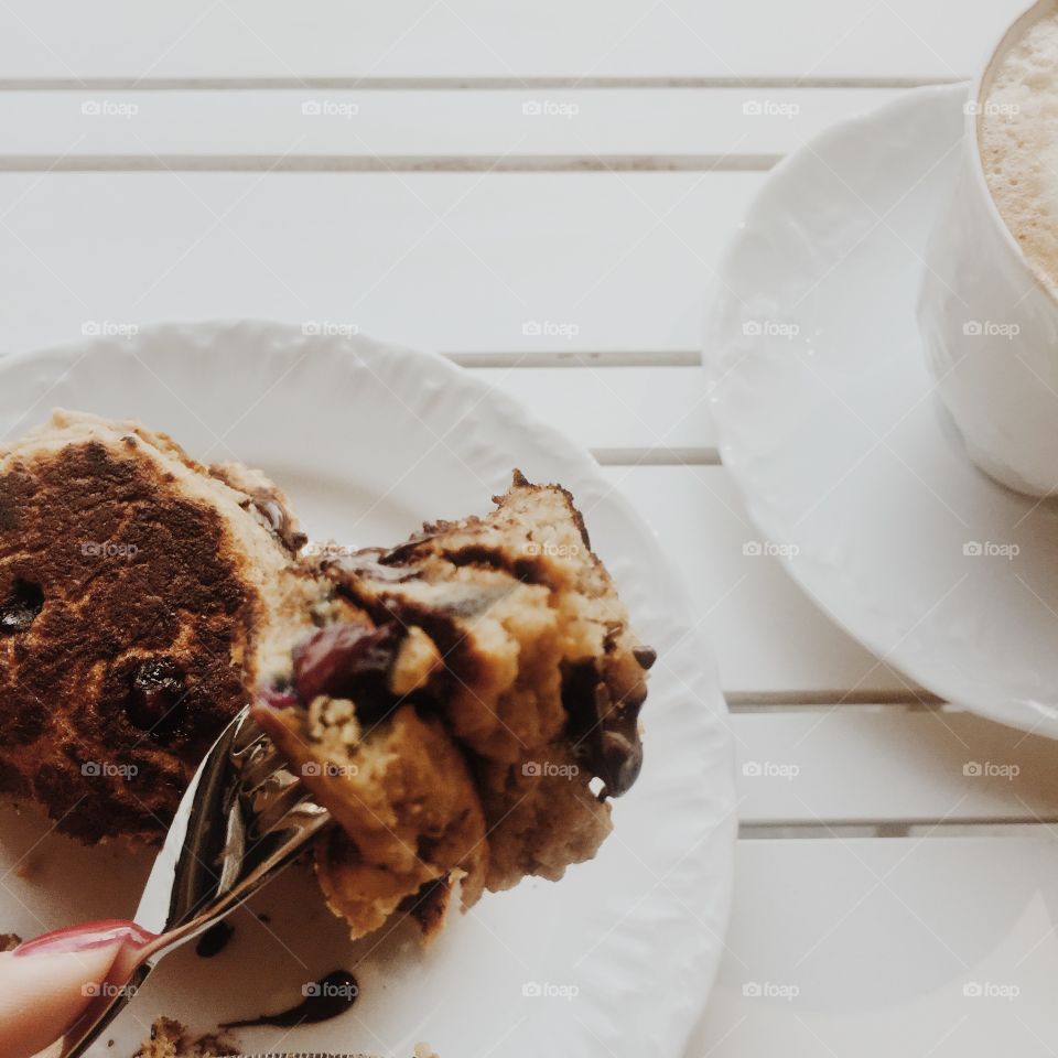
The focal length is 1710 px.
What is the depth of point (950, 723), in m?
0.36
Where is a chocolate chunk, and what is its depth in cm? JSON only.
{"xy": [603, 729], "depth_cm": 29.5}
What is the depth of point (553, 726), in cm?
29.4
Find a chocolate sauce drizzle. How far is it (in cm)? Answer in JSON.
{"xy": [312, 1005], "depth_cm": 32.5}
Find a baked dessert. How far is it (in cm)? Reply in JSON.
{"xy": [463, 708], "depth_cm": 28.8}
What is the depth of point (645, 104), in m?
0.43
